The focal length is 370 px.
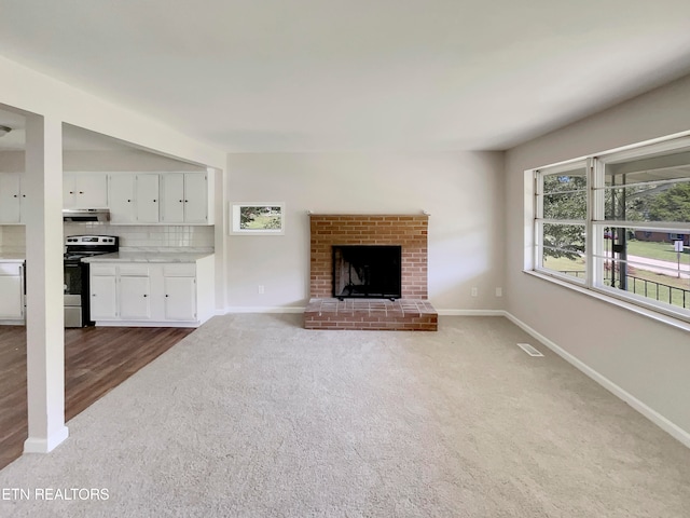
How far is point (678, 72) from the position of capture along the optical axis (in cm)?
222

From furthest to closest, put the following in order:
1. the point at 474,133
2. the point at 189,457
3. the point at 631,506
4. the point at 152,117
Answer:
the point at 474,133, the point at 152,117, the point at 189,457, the point at 631,506

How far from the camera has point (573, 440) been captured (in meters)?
2.27

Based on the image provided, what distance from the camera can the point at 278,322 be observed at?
16.0 feet

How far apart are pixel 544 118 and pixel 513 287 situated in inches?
92.5

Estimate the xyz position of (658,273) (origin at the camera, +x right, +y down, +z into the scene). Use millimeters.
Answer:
(2366, 110, 2758)

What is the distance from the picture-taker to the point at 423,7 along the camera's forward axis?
1530 mm

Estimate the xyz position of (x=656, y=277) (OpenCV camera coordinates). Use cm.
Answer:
(238, 14, 279)

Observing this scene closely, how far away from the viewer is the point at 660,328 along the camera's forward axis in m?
2.47

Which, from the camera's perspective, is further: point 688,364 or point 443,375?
point 443,375

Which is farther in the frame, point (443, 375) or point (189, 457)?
point (443, 375)

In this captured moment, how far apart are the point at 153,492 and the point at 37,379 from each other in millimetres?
1066

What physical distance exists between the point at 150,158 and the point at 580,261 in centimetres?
538

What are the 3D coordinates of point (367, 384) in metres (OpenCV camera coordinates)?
(0.19, 1.05, 3.06)

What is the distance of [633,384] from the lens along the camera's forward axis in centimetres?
271

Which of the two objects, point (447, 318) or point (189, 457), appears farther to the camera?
point (447, 318)

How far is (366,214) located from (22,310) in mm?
4616

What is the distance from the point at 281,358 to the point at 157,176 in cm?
311

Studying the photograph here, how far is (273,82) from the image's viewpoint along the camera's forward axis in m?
2.40

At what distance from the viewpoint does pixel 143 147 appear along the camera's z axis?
328 centimetres

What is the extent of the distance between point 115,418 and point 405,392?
2.13m

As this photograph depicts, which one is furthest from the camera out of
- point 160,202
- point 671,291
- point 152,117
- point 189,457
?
point 160,202

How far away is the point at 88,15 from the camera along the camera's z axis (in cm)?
159
